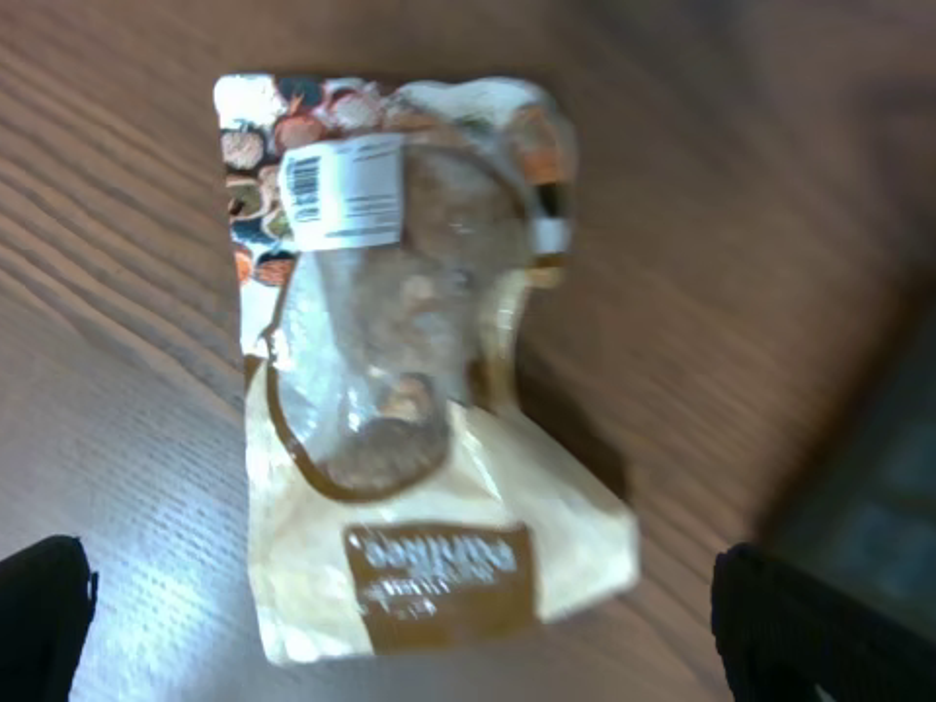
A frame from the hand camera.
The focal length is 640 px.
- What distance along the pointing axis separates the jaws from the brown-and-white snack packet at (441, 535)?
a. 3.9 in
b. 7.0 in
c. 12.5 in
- a
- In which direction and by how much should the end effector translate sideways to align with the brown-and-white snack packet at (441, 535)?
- Right by 0.5 in
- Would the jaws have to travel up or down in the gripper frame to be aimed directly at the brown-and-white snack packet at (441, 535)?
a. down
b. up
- a
